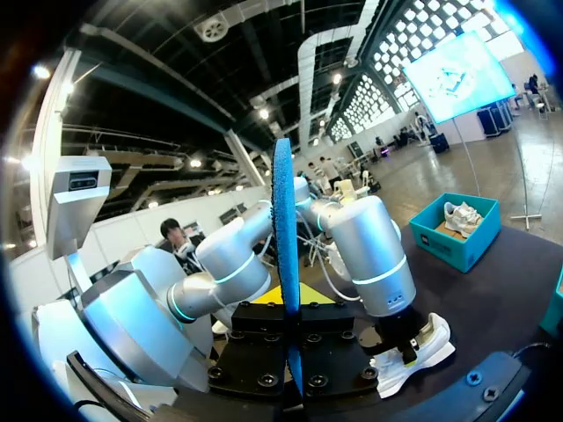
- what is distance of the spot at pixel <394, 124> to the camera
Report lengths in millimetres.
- Around 6189 millimetres.
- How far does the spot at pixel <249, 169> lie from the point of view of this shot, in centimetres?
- It's roughly 604 centimetres from the lens.
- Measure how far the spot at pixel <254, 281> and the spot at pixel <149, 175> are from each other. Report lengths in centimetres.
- Roughly 594 centimetres.
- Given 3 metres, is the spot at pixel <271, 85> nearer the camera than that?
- No.
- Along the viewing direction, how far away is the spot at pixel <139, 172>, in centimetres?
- It's roughly 392 centimetres from the lens.
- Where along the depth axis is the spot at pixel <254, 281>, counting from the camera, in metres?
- The depth is 0.38 metres.
